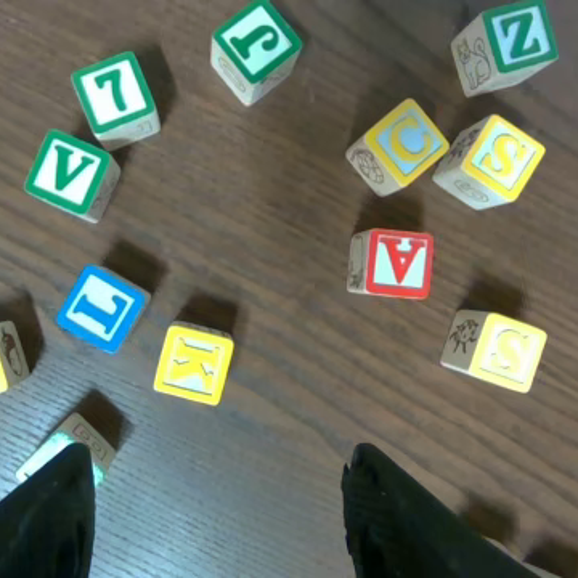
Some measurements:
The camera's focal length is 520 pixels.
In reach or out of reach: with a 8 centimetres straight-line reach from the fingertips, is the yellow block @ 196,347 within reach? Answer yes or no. No.
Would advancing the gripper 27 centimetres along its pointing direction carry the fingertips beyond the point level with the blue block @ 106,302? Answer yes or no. Yes.
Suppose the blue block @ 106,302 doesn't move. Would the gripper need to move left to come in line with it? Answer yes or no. Yes.
